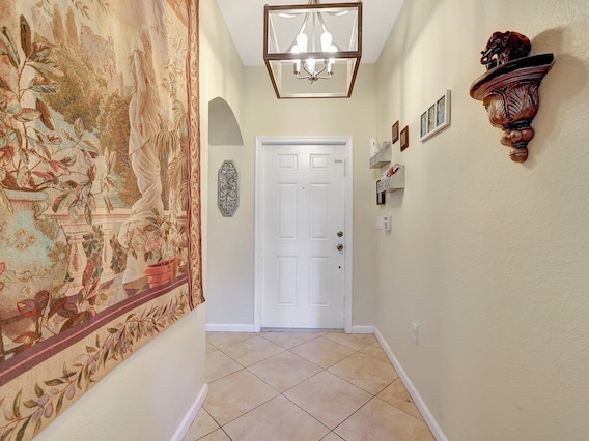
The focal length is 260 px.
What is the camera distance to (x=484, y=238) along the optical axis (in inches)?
39.6

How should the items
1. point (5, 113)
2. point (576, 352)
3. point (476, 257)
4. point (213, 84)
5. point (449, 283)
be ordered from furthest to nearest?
1. point (213, 84)
2. point (449, 283)
3. point (476, 257)
4. point (576, 352)
5. point (5, 113)

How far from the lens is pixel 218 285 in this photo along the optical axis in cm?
269

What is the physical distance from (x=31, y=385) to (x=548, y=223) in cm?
143

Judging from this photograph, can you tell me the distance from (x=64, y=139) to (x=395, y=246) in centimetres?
201

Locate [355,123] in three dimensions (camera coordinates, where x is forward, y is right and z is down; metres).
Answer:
(2.63, 0.63, -1.00)

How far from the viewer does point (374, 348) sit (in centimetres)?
232

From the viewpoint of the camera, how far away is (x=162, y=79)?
44.1 inches

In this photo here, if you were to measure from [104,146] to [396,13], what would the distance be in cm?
227

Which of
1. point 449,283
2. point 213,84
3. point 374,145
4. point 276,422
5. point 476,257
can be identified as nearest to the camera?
point 476,257

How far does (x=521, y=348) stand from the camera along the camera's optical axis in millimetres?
834

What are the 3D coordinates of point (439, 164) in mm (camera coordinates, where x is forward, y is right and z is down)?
(1369, 783, -305)

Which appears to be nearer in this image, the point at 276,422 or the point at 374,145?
the point at 276,422

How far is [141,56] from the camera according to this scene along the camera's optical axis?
99 cm

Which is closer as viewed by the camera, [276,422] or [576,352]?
[576,352]

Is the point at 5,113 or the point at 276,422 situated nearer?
the point at 5,113

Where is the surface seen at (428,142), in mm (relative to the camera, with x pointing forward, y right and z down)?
(1497, 794, -462)

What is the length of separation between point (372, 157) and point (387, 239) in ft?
2.54

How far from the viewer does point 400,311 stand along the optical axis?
1904 millimetres

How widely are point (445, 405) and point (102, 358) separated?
1530 mm

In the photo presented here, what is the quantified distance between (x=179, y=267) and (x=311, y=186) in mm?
1696

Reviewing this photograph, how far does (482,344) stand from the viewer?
3.33ft

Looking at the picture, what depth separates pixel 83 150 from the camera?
0.75 metres
